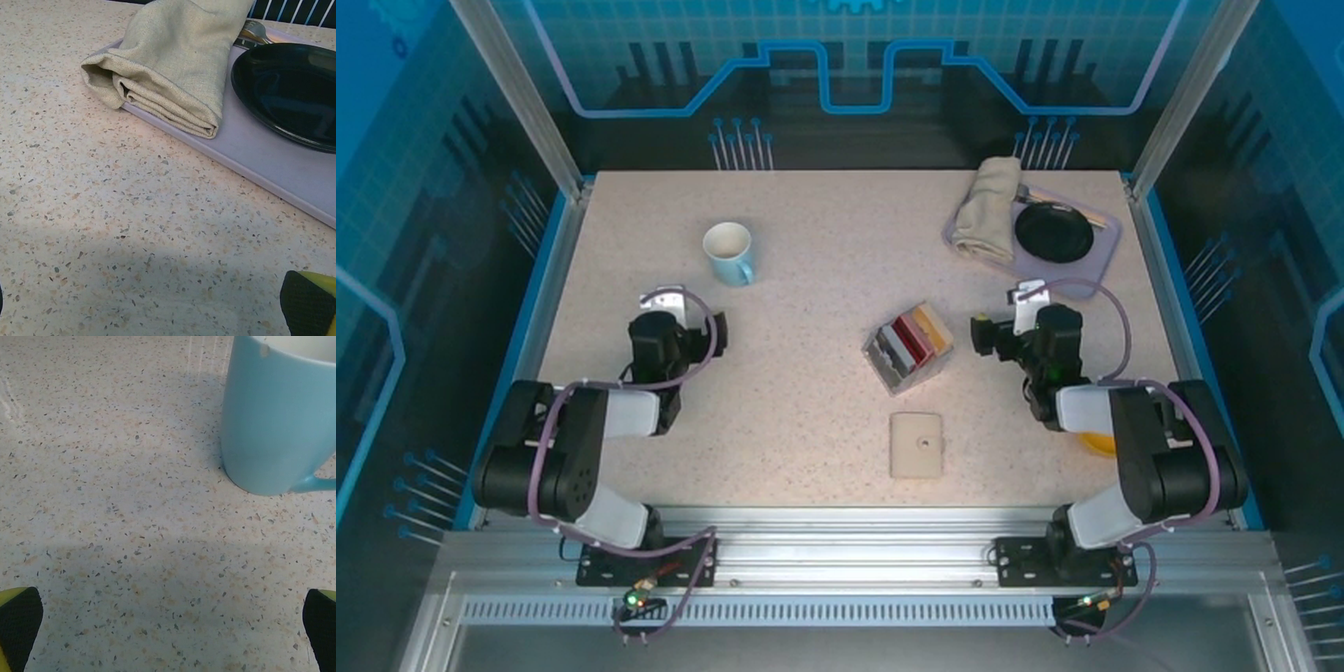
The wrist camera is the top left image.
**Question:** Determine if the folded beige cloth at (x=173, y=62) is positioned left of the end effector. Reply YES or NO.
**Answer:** NO.

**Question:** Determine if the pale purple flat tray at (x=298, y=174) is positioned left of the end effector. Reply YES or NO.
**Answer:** NO.

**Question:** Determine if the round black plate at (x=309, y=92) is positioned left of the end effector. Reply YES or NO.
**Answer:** NO.

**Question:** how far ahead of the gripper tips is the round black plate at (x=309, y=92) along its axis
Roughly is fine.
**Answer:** 8 inches more.

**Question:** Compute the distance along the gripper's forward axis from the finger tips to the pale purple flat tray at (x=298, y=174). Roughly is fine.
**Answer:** 5 inches along the approach axis.

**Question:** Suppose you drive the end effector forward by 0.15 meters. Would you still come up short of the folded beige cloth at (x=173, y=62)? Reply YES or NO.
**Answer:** YES.

